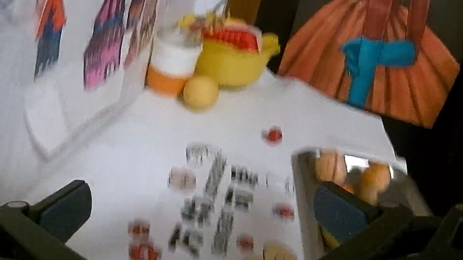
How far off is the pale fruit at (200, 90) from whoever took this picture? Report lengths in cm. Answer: about 56 cm
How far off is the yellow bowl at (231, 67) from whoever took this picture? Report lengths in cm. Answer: about 64 cm
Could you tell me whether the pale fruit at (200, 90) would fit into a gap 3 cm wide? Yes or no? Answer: no
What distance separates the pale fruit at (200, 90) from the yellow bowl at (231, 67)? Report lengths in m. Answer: about 0.10 m
